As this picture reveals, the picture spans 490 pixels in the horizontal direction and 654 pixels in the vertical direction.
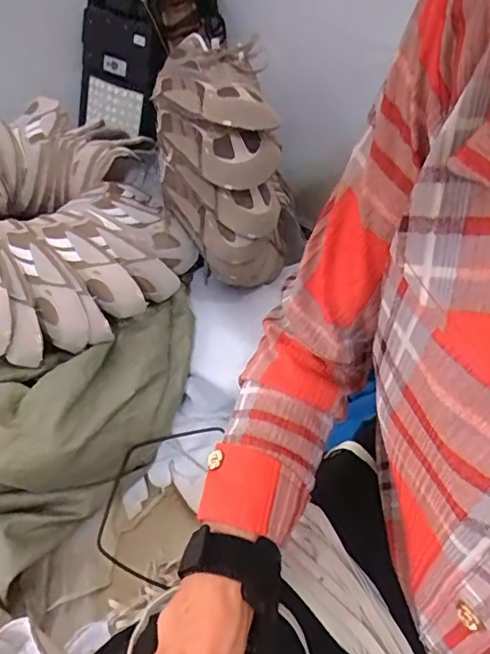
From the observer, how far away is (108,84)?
1.25 m

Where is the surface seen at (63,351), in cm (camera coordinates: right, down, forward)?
(-25.9, 3.5, 74.8)

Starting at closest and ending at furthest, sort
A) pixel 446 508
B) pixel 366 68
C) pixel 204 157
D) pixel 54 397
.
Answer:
pixel 446 508
pixel 54 397
pixel 204 157
pixel 366 68

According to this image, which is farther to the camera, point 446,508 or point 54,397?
point 54,397

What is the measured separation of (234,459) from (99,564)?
529 mm

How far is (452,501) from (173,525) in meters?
0.65

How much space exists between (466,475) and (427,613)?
0.381ft

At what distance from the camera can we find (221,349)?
89.5 cm

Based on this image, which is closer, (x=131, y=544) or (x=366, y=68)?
(x=131, y=544)

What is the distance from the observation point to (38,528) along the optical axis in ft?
2.40

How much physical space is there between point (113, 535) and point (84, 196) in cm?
54.7

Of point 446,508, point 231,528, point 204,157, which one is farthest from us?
point 204,157

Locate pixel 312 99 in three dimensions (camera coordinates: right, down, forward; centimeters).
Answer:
(15.5, -52.6, 120.6)

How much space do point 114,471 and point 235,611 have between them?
0.50m

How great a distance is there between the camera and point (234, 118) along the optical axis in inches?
26.84

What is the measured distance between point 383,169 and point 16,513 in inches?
27.63

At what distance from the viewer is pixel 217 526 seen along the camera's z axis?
0.30 m

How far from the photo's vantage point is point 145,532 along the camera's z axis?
0.78 m

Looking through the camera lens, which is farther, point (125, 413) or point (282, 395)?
point (125, 413)

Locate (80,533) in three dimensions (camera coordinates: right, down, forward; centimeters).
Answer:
(-23.9, 30.1, 75.9)

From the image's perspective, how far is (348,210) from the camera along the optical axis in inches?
11.24

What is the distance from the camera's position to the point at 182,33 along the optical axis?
3.702 ft

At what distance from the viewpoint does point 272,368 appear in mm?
340
